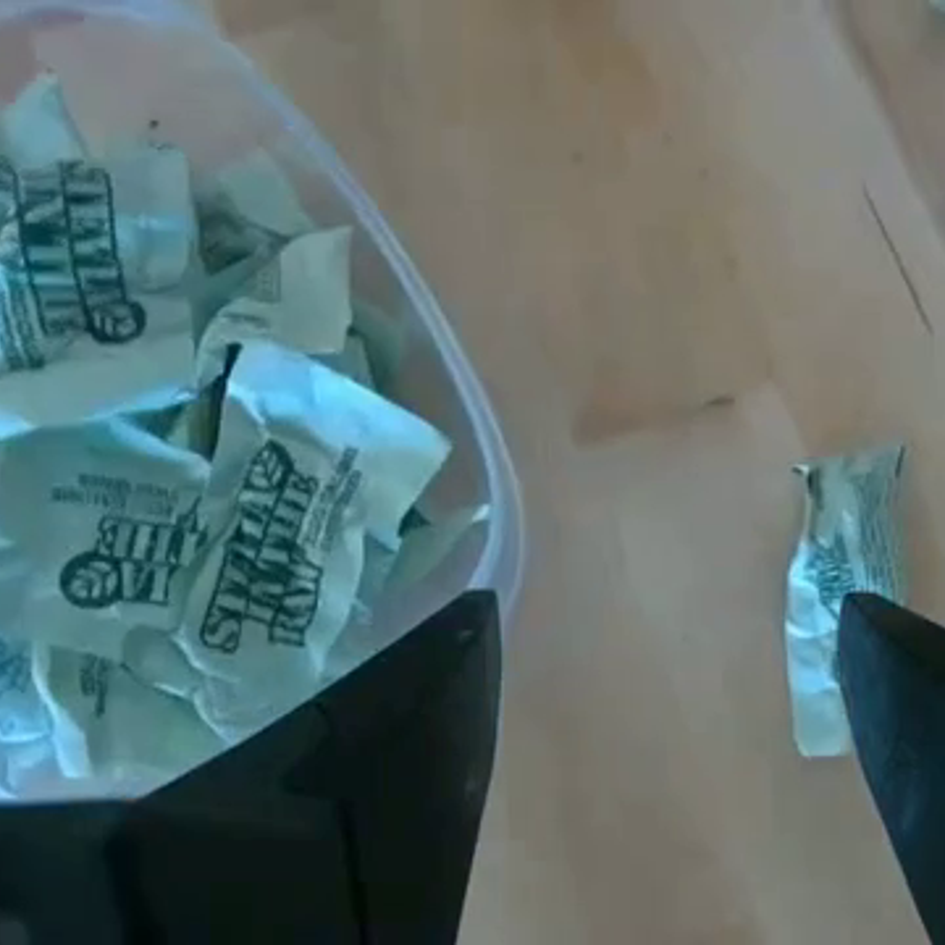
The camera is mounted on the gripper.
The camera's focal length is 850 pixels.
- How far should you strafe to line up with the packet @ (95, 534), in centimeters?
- Left: 8.4 centimeters.
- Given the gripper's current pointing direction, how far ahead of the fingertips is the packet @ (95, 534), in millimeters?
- 17 millimeters.
